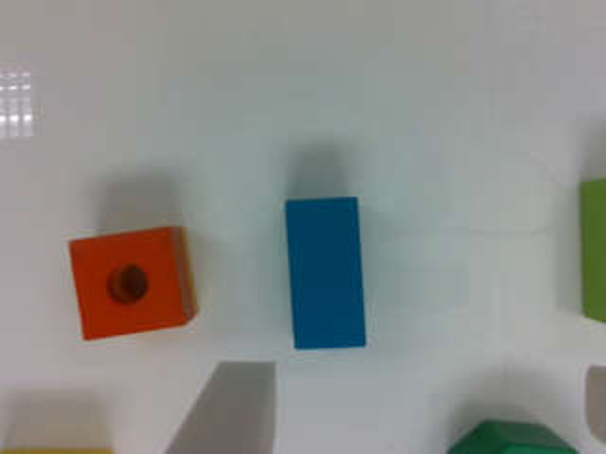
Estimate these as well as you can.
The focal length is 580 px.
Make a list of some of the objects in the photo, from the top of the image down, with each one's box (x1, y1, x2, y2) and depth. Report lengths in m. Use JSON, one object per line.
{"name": "blue rectangular block", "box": [286, 197, 365, 348], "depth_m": 0.229}
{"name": "red block with hole", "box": [70, 227, 197, 340], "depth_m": 0.244}

